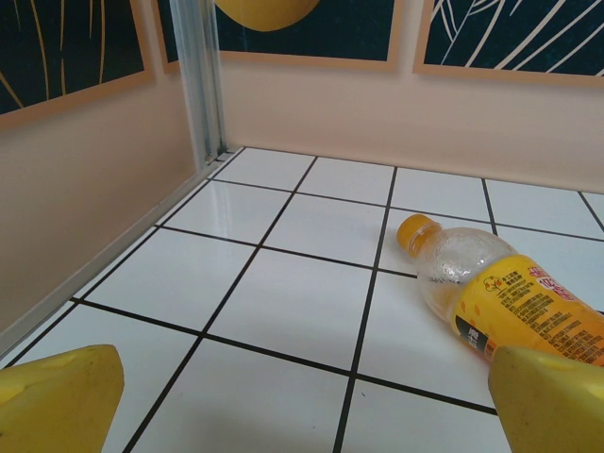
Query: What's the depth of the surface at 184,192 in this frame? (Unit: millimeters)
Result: 408 millimeters
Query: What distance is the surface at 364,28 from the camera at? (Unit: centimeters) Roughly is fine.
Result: 42 centimeters
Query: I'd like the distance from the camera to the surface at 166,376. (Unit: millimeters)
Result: 218 millimeters
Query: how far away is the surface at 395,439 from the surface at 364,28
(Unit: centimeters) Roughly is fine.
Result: 41 centimeters
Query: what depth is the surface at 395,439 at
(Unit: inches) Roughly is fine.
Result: 7 inches
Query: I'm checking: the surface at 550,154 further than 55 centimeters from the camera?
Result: no
